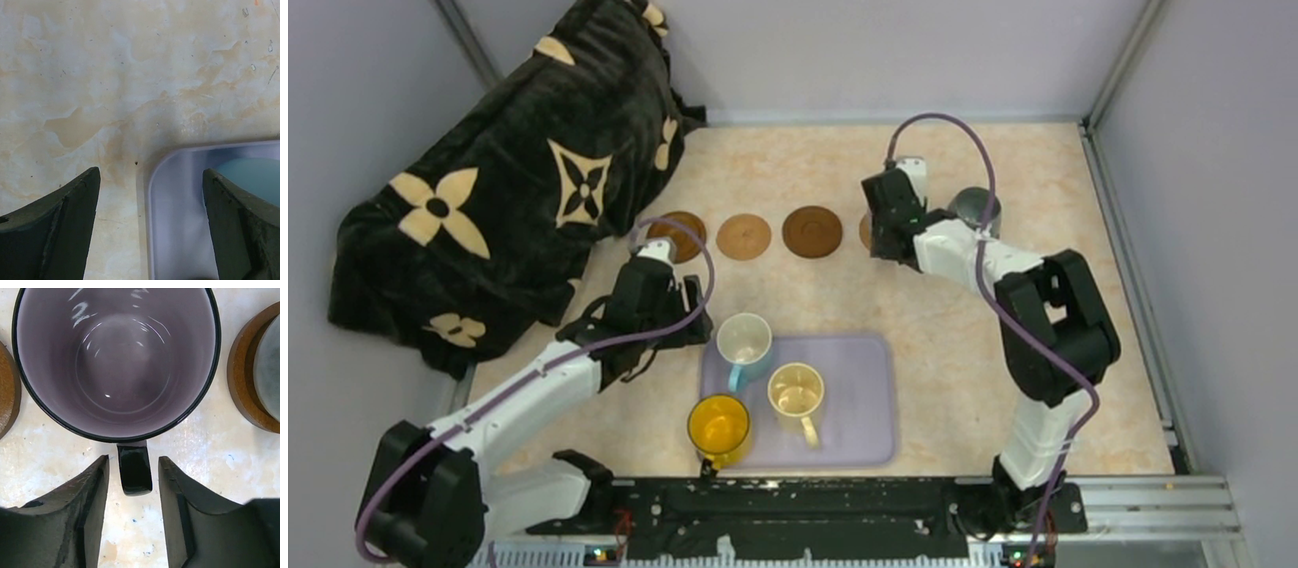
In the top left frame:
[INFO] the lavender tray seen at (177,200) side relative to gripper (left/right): right
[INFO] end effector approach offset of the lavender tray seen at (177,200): 2 cm
